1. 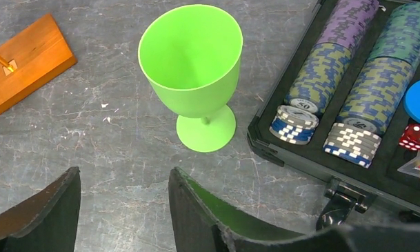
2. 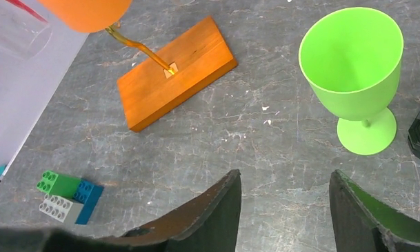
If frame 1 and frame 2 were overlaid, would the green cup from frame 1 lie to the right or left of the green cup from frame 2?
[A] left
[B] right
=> A
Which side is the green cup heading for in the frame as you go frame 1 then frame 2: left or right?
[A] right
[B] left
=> A
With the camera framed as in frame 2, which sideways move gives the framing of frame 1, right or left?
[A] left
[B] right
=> B
